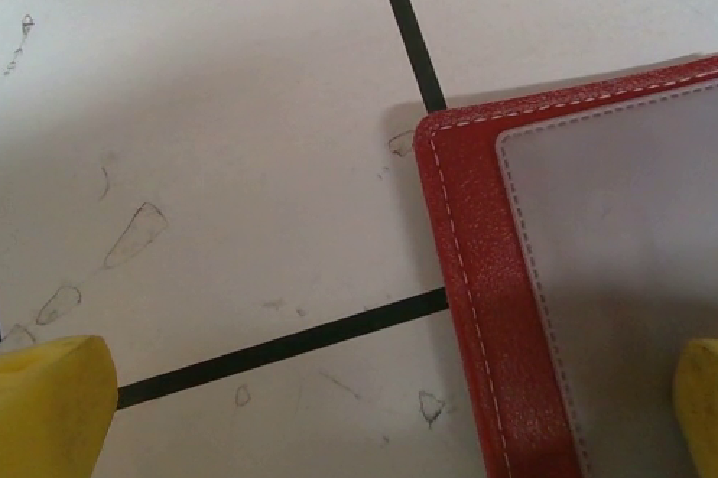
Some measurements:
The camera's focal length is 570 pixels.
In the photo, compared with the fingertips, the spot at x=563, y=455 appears lower.
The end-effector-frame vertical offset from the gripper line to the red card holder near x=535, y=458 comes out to 1.4 cm down.
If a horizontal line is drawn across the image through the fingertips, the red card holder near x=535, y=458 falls below it.
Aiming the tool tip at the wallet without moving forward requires 3.9 cm to the right and 1.9 cm up.
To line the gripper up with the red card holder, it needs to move 2.3 cm to the right.
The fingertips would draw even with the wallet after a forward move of 1.5 cm.
